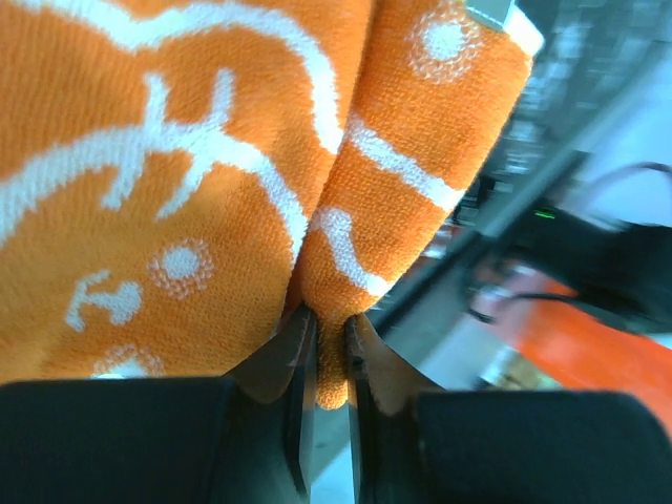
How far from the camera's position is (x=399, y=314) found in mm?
305

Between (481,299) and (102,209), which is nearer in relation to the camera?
(102,209)

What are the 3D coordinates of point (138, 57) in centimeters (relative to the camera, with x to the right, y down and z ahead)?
(-4.2, -4.2, 8.5)

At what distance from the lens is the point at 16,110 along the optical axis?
0.078 metres

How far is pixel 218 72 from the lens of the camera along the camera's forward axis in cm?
9.6

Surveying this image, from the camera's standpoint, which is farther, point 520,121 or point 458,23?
point 520,121

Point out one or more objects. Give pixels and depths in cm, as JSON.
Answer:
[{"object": "orange towel", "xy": [211, 179], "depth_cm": 10.4}]

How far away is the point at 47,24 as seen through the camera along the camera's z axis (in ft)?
0.249

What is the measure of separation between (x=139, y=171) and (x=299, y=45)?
1.95 inches

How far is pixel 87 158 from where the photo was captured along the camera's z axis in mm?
88

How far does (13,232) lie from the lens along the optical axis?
8.6cm

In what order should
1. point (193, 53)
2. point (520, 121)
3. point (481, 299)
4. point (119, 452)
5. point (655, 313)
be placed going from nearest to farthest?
point (119, 452) → point (193, 53) → point (520, 121) → point (655, 313) → point (481, 299)

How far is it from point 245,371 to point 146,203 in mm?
49

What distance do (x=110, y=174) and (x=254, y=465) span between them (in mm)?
72

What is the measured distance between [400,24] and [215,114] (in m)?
0.054

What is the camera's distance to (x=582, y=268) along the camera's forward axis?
0.344 metres

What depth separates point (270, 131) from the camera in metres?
0.105

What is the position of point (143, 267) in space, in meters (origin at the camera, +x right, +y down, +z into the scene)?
(-0.050, 0.003, 0.105)
